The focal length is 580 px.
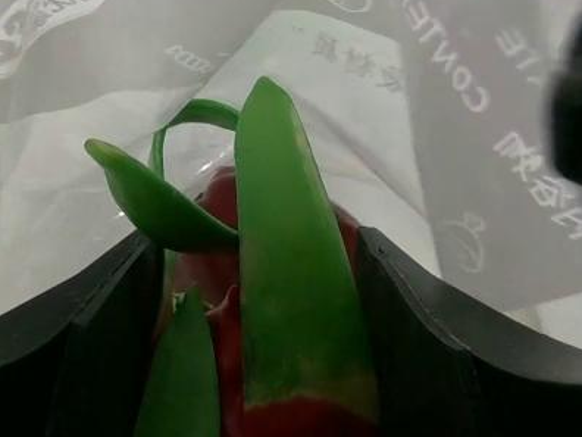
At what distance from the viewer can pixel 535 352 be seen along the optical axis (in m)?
0.076

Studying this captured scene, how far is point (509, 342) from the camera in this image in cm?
8.1

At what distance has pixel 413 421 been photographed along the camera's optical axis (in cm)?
9.7

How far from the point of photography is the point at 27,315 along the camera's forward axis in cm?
8.9

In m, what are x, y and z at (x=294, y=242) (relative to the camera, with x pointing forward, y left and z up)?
(0.123, -0.001, -0.005)

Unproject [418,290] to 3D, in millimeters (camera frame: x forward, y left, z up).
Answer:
(104, -22, -12)

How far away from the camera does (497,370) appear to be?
66 millimetres

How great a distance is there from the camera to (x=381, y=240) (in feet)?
0.449

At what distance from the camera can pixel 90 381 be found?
90 mm

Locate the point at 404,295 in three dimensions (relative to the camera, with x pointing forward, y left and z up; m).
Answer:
(0.102, -0.019, -0.013)

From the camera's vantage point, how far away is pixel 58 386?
0.076m

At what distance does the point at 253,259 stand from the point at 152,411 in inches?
1.41

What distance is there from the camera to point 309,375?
0.364 ft
